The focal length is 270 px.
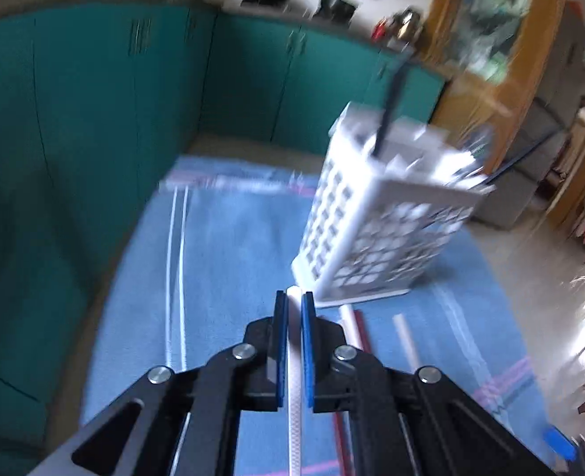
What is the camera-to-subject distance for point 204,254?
275 millimetres

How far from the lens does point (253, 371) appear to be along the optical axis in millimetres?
73

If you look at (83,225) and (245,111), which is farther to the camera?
(245,111)

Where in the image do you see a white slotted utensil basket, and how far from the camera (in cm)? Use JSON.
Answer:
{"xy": [381, 232], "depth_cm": 21.0}

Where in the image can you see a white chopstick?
[294, 414]

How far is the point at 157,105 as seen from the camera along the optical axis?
78.7 centimetres

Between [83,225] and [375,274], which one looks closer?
[375,274]

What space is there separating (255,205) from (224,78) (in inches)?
47.69

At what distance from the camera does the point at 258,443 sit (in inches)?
6.30

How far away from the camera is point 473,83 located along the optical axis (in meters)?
0.981

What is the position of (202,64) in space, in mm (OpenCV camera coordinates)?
(-439, -833, 1075)

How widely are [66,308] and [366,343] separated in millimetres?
666

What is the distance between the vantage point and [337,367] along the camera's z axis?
73mm

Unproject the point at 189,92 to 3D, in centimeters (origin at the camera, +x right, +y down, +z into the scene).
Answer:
(-47.2, -66.0, 105.8)

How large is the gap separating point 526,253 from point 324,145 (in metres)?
1.806

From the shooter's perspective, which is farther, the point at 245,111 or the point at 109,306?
the point at 245,111

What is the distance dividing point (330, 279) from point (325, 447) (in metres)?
0.148

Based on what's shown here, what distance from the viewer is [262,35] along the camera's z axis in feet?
3.482

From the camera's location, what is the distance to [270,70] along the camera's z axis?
119.4cm
